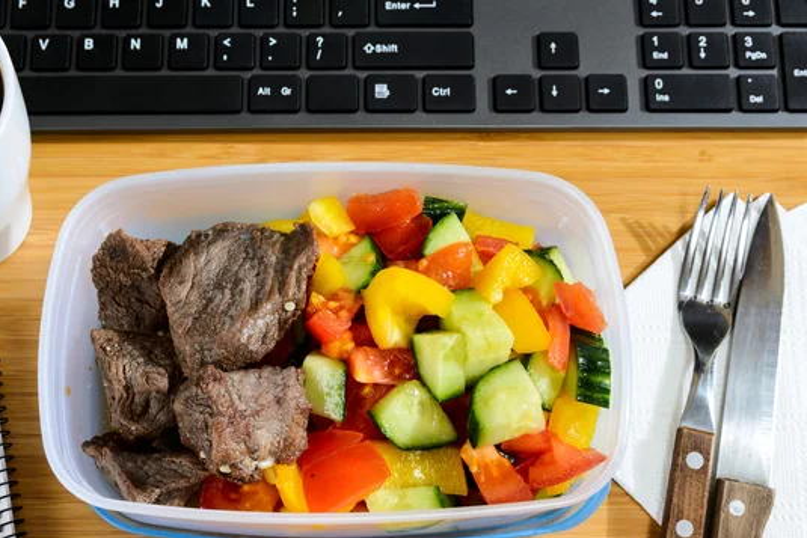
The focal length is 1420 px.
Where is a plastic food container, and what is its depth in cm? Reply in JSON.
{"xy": [288, 199], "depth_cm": 56.1}
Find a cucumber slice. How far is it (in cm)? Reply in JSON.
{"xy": [478, 333], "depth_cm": 51.7}
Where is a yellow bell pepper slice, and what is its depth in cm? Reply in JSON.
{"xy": [401, 305], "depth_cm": 52.1}
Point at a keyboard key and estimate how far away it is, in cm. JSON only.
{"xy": [135, 95], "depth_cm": 57.8}
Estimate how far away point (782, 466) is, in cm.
54.7
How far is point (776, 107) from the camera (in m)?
0.575
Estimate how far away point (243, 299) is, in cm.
52.1
